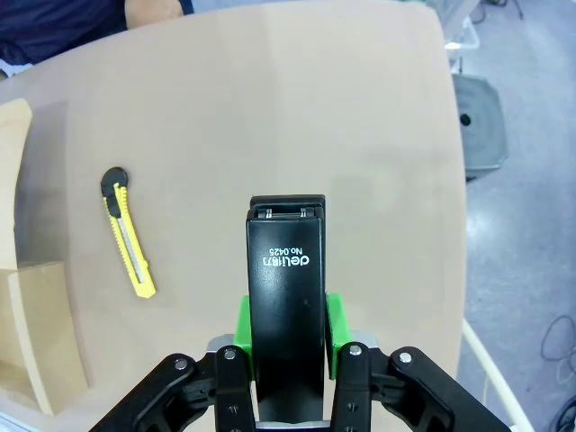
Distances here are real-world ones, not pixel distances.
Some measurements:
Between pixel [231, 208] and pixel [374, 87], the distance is 193 mm.
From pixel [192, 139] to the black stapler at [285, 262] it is 252 mm.
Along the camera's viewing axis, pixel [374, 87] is 309 mm out.
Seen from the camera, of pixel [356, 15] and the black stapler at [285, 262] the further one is pixel [356, 15].
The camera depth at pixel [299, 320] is 118 mm.
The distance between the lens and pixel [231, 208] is 325 mm.
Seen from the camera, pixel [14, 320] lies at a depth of 256 mm.
